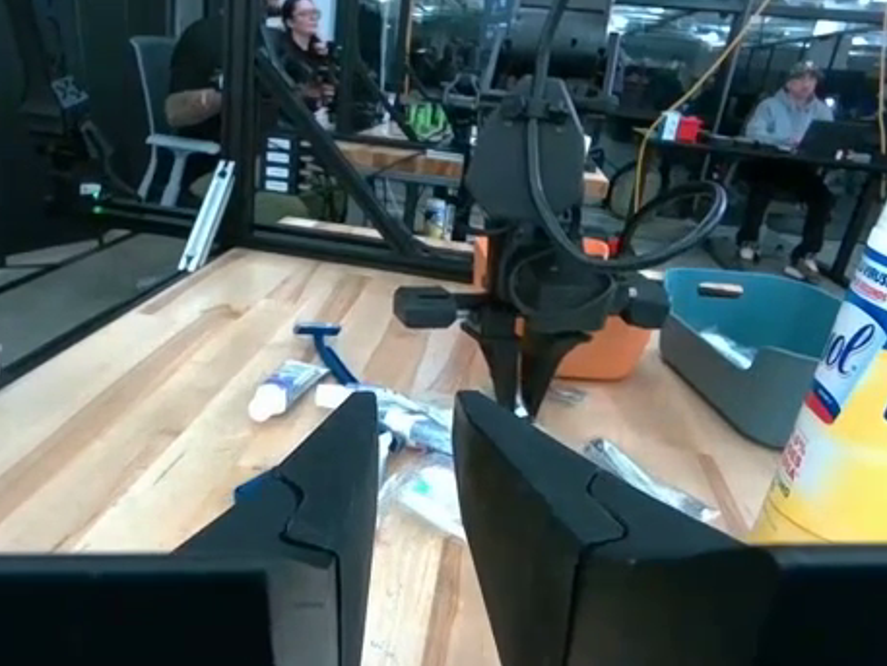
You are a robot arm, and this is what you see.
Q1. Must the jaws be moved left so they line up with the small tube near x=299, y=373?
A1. yes

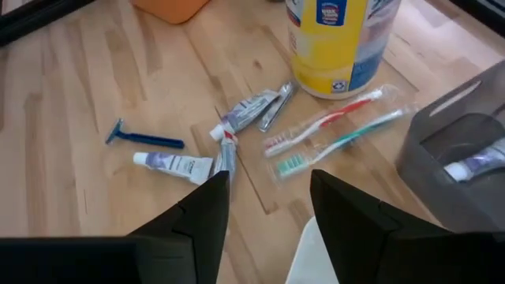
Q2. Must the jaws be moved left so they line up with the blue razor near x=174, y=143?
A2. yes

